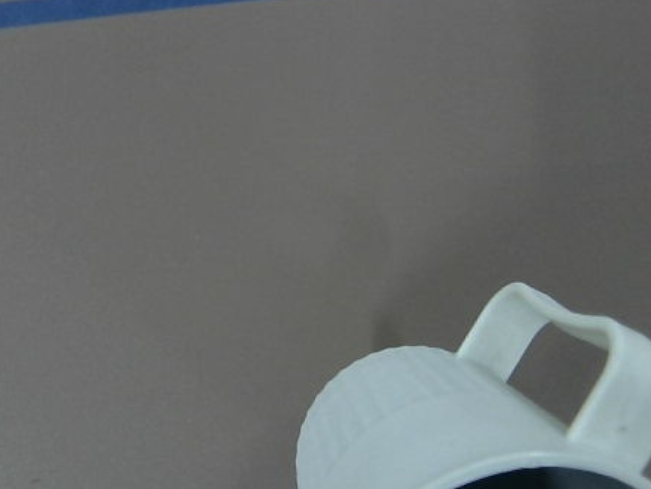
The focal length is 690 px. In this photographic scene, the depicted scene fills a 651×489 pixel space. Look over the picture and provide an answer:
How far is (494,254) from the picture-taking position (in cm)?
25.9

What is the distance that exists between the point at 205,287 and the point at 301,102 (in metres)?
0.077

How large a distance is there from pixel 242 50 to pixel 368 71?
0.046 metres

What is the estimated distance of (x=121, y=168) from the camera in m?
0.246

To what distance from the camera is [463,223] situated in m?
0.257

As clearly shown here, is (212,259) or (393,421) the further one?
(212,259)

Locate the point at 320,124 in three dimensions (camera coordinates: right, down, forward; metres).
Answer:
(-0.002, -0.044, 0.250)

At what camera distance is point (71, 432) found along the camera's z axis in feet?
0.826

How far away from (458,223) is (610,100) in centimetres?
7.1

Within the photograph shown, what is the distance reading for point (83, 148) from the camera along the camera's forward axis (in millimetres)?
244

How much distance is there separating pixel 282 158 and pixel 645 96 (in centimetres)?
13.5

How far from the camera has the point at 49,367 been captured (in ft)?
0.818

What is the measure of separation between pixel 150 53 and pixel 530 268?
160mm

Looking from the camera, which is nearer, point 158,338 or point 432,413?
point 432,413

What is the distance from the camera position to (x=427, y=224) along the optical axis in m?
0.256

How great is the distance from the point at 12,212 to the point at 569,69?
0.688 feet

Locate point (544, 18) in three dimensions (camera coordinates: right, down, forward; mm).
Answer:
(79, -82, 254)

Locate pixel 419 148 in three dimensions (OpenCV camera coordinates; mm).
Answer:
(34, -35, 254)

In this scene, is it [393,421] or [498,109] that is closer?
[393,421]

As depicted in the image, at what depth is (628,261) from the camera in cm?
26.3

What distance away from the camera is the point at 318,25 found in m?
0.248
